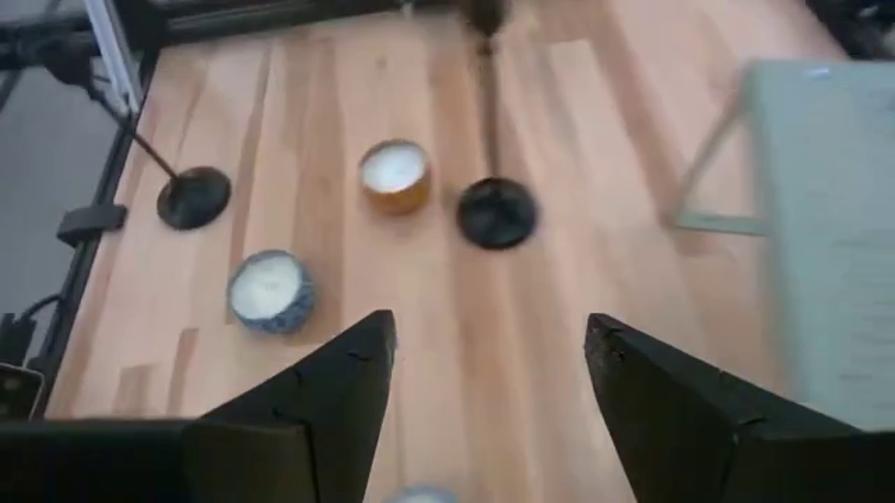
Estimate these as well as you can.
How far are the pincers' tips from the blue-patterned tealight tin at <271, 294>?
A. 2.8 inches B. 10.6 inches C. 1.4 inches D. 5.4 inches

B. 10.6 inches

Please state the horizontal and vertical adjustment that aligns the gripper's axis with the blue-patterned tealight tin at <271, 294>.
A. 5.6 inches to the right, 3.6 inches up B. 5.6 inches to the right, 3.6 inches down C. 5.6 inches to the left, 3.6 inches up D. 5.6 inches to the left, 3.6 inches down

D. 5.6 inches to the left, 3.6 inches down

